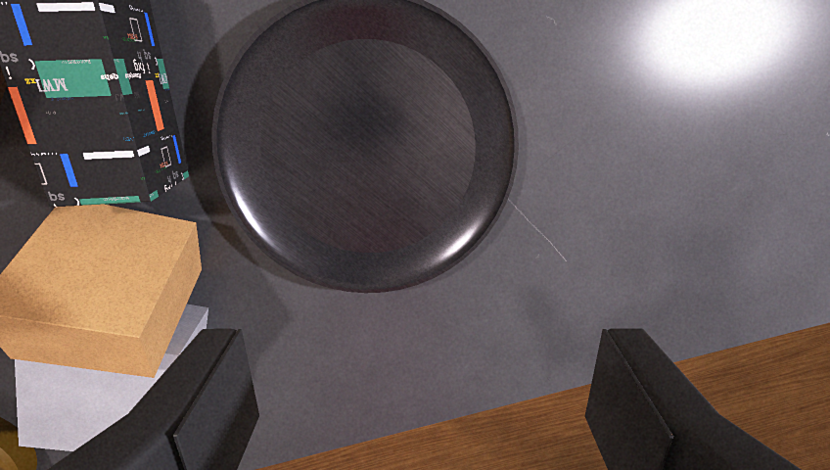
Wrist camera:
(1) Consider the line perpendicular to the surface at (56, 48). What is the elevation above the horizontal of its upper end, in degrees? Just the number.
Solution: 90
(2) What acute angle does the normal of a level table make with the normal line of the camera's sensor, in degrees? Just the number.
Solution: 22
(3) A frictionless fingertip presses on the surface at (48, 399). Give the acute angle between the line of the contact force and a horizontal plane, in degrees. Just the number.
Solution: 90
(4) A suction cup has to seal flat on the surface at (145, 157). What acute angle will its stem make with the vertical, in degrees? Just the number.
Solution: 90
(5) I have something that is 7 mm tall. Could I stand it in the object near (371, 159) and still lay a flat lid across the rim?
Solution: Yes
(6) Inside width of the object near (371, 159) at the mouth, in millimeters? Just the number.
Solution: 171
